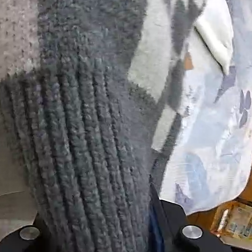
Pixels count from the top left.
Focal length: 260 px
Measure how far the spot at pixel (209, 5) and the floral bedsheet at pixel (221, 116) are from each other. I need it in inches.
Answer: 11.8 in
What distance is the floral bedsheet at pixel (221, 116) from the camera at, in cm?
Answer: 65.0 cm
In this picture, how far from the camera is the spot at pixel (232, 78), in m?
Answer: 0.672 m
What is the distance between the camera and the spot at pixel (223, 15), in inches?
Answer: 20.4 in
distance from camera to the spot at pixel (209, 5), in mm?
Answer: 456 mm
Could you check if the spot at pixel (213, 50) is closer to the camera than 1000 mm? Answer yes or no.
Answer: Yes
